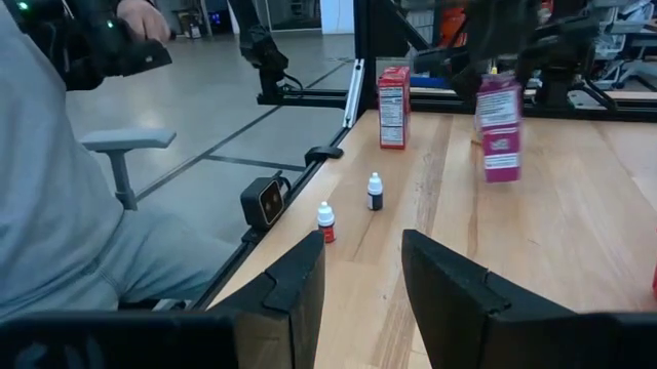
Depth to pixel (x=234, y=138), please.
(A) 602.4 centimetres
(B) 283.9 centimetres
(B) 283.9 centimetres
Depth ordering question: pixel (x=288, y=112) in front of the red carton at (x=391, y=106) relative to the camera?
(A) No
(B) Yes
(A) No
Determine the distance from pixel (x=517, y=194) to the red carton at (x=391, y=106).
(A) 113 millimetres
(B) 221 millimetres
(B) 221 millimetres
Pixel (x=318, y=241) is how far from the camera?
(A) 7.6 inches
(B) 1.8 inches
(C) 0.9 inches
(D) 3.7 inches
(D) 3.7 inches
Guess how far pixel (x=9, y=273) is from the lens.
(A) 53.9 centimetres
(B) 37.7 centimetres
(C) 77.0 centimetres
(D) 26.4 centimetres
(A) 53.9 centimetres
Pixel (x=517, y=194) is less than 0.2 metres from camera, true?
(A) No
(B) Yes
(A) No
